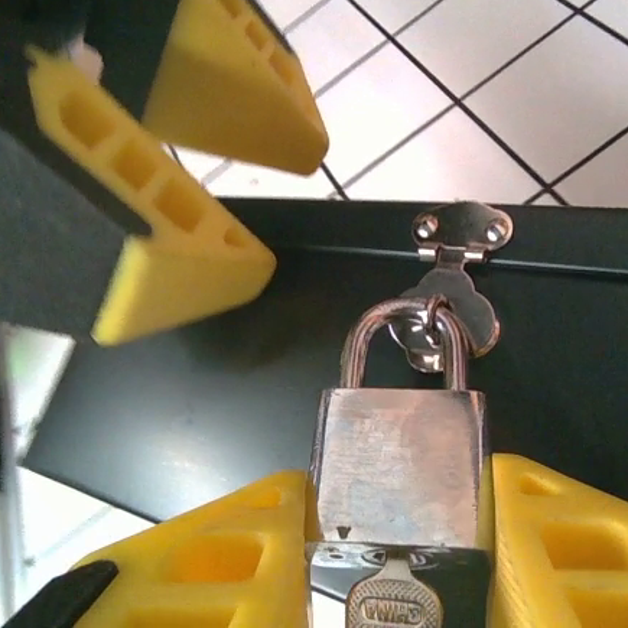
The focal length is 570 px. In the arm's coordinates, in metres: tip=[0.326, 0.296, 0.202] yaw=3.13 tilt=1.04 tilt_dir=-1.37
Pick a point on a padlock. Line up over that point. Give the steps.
Padlock: at (396, 467)
Spot straight below the gripper: (397, 498)
Error right in the image ≈ 0.005 m
Error up in the image ≈ 0.002 m
Image right, in the arm's axes = (cos(yaw), sin(yaw)) = (cos(3.13), sin(3.13)) = (-1.000, 0.012)
Image up, in the arm's axes = (-sin(yaw), cos(yaw)) = (-0.012, -1.000)
Move = error right * image right + error up * image up = 0.005 * (-1.000, 0.012) + 0.002 * (-0.012, -1.000) = (-0.005, -0.002) m
Goal = tip + move = (0.326, 0.296) + (-0.005, -0.002) = (0.321, 0.294) m
Length of the move = sqrt((-0.005)^2 + (-0.002)^2) = 0.005 m
Lined up to begin with (within 0.02 m)? 0.005 < 0.02, so yes
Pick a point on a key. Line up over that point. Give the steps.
Key: at (393, 605)
Spot straight below the gripper: (397, 498)
Error right in the image ≈ 0.003 m
Error up in the image ≈ -0.016 m
Image right, in the arm's axes = (cos(yaw), sin(yaw)) = (cos(3.13), sin(3.13)) = (-1.000, 0.012)
Image up, in the arm's axes = (-sin(yaw), cos(yaw)) = (-0.012, -1.000)
Move = error right * image right + error up * image up = 0.003 * (-1.000, 0.012) + (-0.016) * (-0.012, -1.000) = (-0.003, 0.016) m
Goal = tip + move = (0.326, 0.296) + (-0.003, 0.016) = (0.323, 0.312) m
Length of the move = sqrt((-0.003)^2 + 0.016^2) = 0.016 m
Lined up to begin with (within 0.02 m)? 0.016 < 0.02, so yes
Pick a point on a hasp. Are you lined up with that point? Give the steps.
Hasp: at (461, 230)
Spot straight below the gripper: (397, 498)
Error right in the image ≈ 0.013 m
Error up in the image ≈ 0.055 m
Image right, in the arm's axes = (cos(yaw), sin(yaw)) = (cos(3.13), sin(3.13)) = (-1.000, 0.012)
Image up, in the arm's axes = (-sin(yaw), cos(yaw)) = (-0.012, -1.000)
Move = error right * image right + error up * image up = 0.013 * (-1.000, 0.012) + 0.055 * (-0.012, -1.000) = (-0.014, -0.055) m
Goal = tip + move = (0.326, 0.296) + (-0.014, -0.055) = (0.312, 0.241) m
Length of the move = sqrt((-0.014)^2 + (-0.055)^2) = 0.057 m
Lined up (within 0.02 m)? 0.057 >= 0.02, so no
